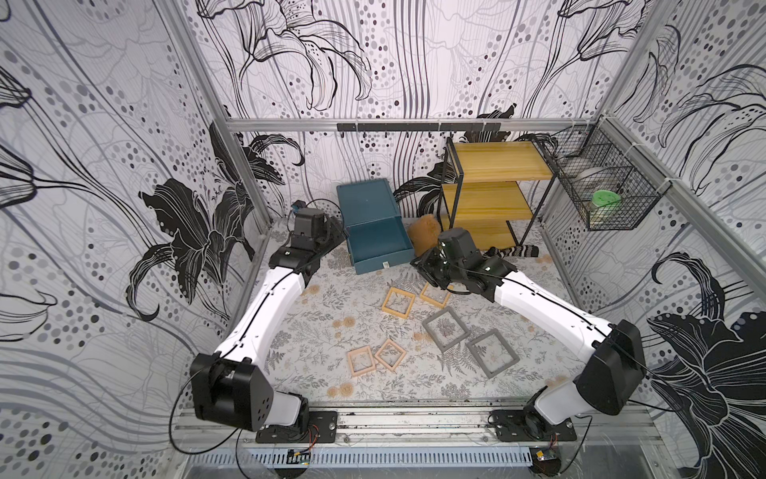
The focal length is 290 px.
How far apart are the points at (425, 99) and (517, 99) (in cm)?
28.4
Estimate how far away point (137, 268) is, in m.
0.644
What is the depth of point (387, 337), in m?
0.906
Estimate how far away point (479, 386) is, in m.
0.818
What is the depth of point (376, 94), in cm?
88.4
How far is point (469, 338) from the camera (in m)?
0.907
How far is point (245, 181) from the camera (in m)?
1.085
